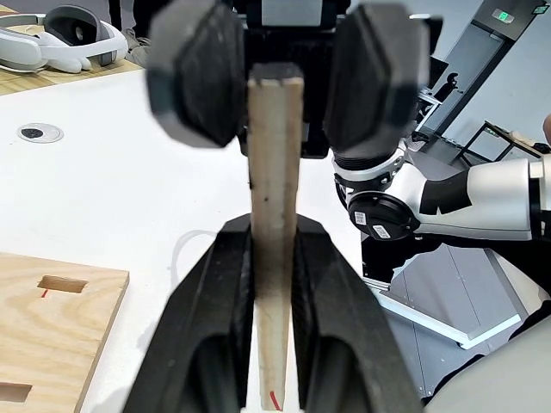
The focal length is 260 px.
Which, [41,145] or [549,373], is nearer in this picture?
[549,373]

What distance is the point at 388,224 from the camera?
0.990ft

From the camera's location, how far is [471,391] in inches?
11.28

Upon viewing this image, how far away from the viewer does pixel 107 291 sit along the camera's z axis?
252 mm

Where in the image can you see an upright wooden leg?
(276, 215)

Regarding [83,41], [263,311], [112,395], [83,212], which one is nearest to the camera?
[263,311]

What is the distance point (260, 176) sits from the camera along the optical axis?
0.218ft

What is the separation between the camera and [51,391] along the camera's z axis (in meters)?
0.183

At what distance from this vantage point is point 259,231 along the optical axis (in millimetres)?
74

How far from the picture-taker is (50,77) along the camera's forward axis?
0.555 metres

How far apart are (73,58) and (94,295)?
1.976 ft

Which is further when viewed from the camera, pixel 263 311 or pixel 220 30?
pixel 263 311

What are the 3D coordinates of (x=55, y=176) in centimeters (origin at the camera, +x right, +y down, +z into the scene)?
(-29.8, -4.9, 35.7)

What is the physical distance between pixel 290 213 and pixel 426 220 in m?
0.273

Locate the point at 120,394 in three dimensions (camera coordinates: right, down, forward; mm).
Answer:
(-126, 150, 215)

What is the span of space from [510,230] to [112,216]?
447mm

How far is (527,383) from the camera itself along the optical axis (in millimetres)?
243

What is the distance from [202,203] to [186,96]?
39.2 cm
